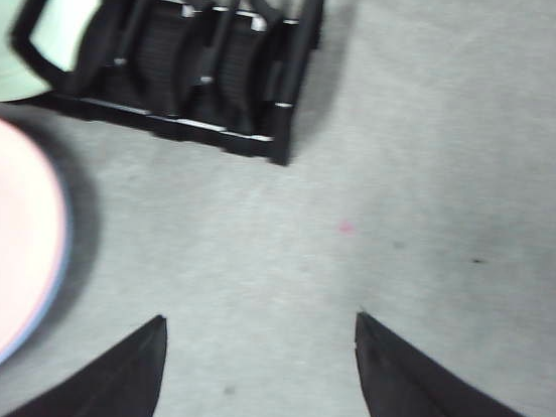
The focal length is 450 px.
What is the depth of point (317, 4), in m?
0.304
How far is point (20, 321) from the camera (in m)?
0.289
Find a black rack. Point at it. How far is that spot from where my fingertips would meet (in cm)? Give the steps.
Where the fingertips would meet: pixel (262, 329), depth: about 12.3 cm
Black rack: pixel (184, 67), depth: about 33.4 cm
Ahead = object depth - fingertip depth = 33.4 - 12.3 = 21.1 cm
Right of the fingertips: about -5.5 cm
Down from the fingertips: about -14.1 cm
Distance = sqrt(ahead^2 + right^2 + down^2) = sqrt(21.1^2 + (-5.5)^2 + (-14.1)^2) = 26.0 cm
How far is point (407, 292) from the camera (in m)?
0.306
